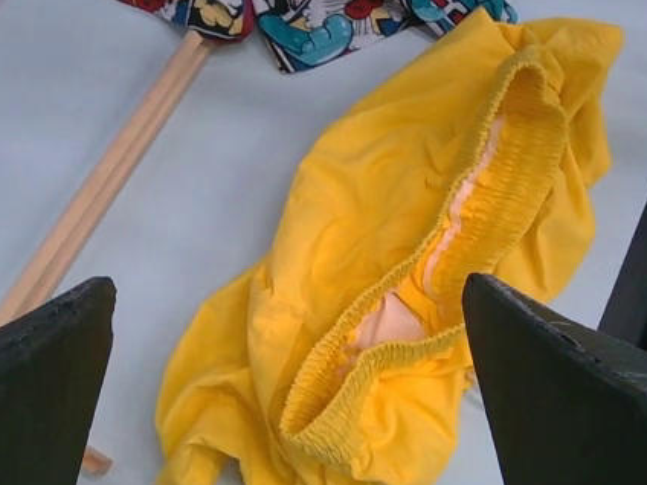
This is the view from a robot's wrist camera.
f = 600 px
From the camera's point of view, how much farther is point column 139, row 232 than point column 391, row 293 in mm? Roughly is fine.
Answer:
82 mm
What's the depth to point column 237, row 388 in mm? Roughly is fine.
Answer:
432 mm
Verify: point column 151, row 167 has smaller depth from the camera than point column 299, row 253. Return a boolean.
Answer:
false
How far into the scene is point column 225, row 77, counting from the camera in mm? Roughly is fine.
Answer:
588 mm
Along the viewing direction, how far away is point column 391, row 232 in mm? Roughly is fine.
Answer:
463 mm
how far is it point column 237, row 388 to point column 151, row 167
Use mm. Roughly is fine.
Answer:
242 mm
